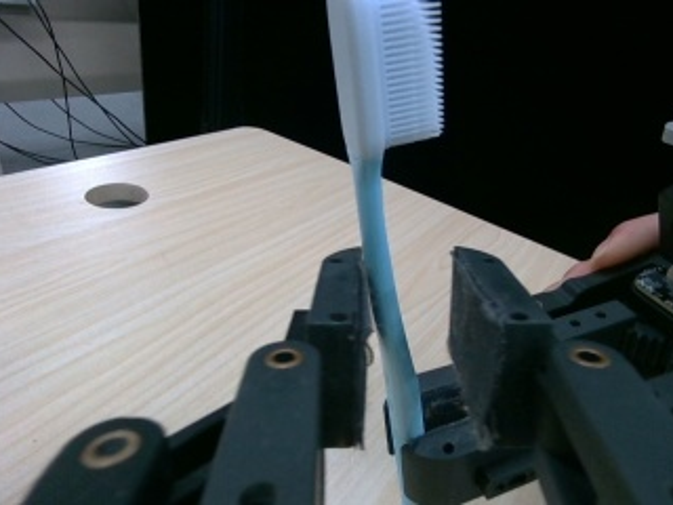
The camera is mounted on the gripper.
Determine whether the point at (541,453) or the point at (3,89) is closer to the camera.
the point at (541,453)
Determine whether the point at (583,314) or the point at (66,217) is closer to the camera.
the point at (583,314)
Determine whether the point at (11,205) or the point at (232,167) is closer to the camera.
the point at (11,205)
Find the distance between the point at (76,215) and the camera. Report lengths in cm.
37.5 cm
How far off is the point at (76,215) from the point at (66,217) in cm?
0.7 cm
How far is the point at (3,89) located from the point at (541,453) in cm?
159.8 cm
